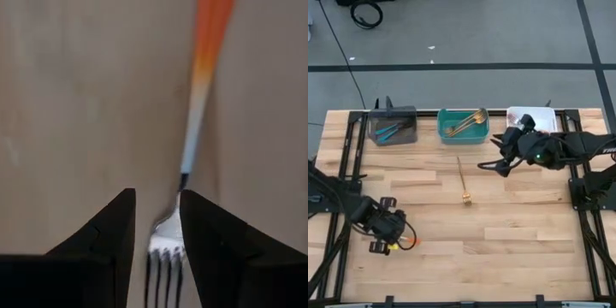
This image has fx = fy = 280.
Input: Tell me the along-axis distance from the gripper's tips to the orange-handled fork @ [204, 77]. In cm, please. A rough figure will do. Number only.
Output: 5
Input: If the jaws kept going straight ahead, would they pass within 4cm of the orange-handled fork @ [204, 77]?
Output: no
